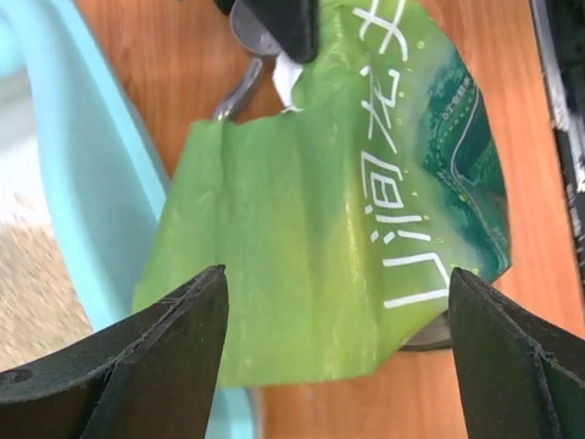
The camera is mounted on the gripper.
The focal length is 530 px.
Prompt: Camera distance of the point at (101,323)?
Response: 285 mm

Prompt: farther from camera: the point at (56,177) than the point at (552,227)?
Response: No

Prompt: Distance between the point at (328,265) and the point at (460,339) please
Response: 92 mm

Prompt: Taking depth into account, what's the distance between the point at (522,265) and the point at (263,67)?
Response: 262 mm

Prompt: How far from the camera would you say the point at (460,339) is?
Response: 131 mm

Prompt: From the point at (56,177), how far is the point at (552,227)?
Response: 344 mm

